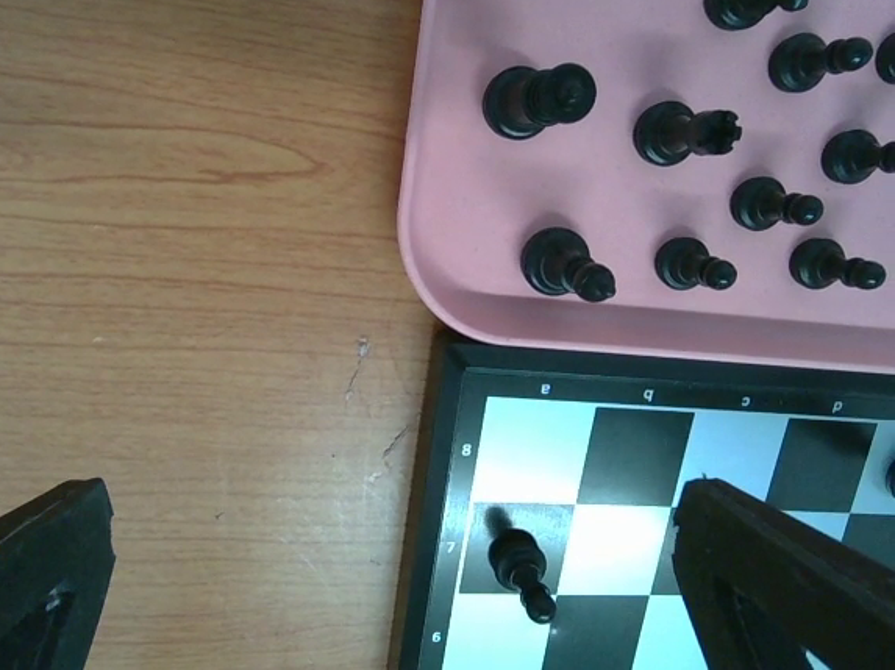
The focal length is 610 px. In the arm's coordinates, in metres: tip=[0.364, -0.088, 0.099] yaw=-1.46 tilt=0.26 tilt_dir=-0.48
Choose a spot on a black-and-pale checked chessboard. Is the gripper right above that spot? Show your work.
Black-and-pale checked chessboard: pixel (584, 447)
Going straight down, the gripper lands at: (349, 354)
Gap right in the image: about 0.067 m
Gap up in the image: about -0.026 m
Image right, in the arm's axes = (cos(yaw), sin(yaw)) = (cos(-1.46), sin(-1.46)) = (0.111, -0.994)
Image up, in the arm's axes = (-sin(yaw), cos(yaw)) = (0.994, 0.111)
Move = gap right * image right + gap up * image up = 0.067 * (0.111, -0.994) + (-0.026) * (0.994, 0.111) = (-0.018, -0.069) m
New position = tip + move = (0.364, -0.088) + (-0.018, -0.069) = (0.346, -0.157) m
Distance to move = sqrt((-0.018)^2 + (-0.069)^2) = 0.071 m
Lined up (within 0.02 m)? 0.071 >= 0.02, so no
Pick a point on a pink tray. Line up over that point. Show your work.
Pink tray: pixel (608, 2)
Going straight down, the gripper lands at: (349, 354)
Gap right in the image: about 0.069 m
Gap up in the image: about 0.096 m
Image right, in the arm's axes = (cos(yaw), sin(yaw)) = (cos(-1.46), sin(-1.46)) = (0.111, -0.994)
Image up, in the arm's axes = (-sin(yaw), cos(yaw)) = (0.994, 0.111)
Move = gap right * image right + gap up * image up = 0.069 * (0.111, -0.994) + 0.096 * (0.994, 0.111) = (0.103, -0.058) m
New position = tip + move = (0.364, -0.088) + (0.103, -0.058) = (0.467, -0.146) m
Distance to move = sqrt(0.103^2 + (-0.058)^2) = 0.118 m
Lined up to begin with (within 0.02 m)? 0.118 >= 0.02, so no
